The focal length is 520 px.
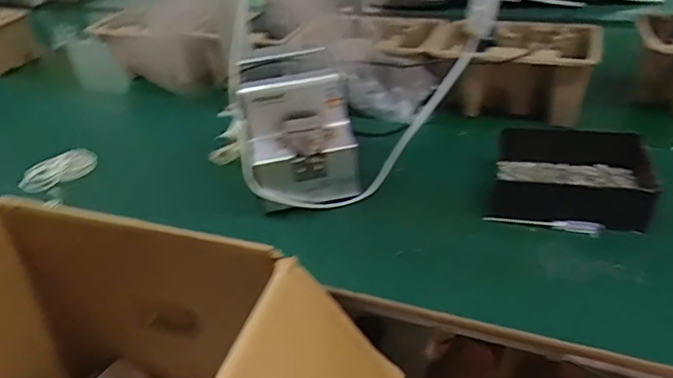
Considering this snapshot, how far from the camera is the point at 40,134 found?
1070mm

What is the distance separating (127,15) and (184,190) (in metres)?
0.44

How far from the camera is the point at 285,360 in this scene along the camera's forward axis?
18.11 inches

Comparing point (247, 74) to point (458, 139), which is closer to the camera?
point (247, 74)

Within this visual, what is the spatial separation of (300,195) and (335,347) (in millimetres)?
195

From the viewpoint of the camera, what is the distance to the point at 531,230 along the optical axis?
0.57 m

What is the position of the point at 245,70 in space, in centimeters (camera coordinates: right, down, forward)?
(-11.1, -14.4, 62.9)

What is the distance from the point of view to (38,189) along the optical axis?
28.90 inches

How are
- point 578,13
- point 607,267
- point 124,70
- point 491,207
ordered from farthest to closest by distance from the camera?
point 578,13, point 124,70, point 491,207, point 607,267

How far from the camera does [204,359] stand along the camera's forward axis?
66.9 centimetres

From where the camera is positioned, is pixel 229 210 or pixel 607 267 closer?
pixel 607 267

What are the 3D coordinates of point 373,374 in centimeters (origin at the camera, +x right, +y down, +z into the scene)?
(3.7, 18.3, 51.2)

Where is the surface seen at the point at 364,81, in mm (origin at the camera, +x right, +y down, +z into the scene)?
(42, -164, 787)

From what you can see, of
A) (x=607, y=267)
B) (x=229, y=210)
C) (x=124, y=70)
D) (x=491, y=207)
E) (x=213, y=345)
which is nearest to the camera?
(x=607, y=267)

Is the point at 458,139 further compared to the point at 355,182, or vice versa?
the point at 458,139

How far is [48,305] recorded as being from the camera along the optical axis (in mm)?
682

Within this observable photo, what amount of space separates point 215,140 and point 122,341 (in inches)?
12.07

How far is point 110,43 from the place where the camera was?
99.1 cm

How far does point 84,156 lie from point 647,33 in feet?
2.77

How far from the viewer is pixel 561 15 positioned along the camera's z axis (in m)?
1.11

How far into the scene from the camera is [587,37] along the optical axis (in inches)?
29.78

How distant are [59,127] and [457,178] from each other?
83.6cm

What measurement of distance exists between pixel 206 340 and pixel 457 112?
0.48 metres
